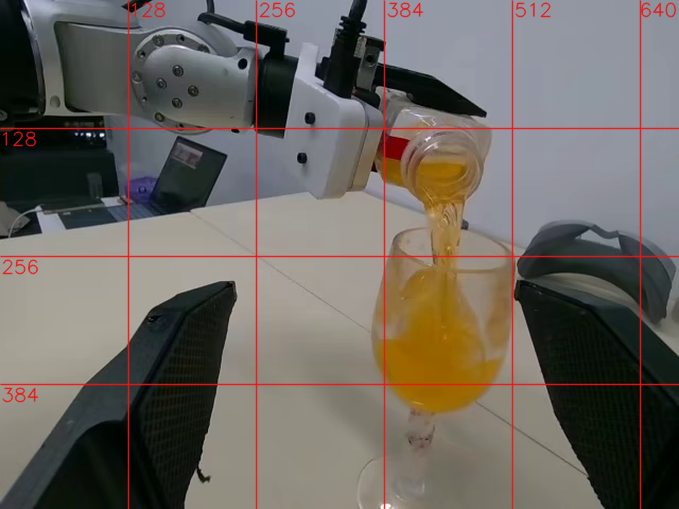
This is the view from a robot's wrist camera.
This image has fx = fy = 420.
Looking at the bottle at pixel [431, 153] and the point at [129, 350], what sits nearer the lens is the point at [129, 350].
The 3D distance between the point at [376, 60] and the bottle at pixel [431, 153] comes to 6cm.
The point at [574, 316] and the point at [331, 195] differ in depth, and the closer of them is the point at [574, 316].
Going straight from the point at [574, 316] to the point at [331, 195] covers 13cm.
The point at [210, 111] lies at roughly 22cm from the camera.
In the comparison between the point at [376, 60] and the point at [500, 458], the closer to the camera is the point at [376, 60].
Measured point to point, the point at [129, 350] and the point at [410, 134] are 16cm apart.
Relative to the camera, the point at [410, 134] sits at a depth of 20cm.
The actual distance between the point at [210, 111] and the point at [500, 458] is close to 29cm.
